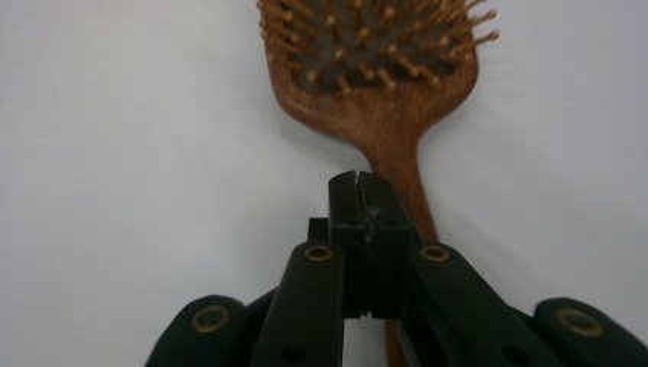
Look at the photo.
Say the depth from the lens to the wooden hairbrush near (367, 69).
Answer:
around 12.3 cm
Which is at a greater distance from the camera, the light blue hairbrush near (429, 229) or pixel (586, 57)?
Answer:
not in this picture
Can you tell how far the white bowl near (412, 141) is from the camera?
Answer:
no white bowl in this image
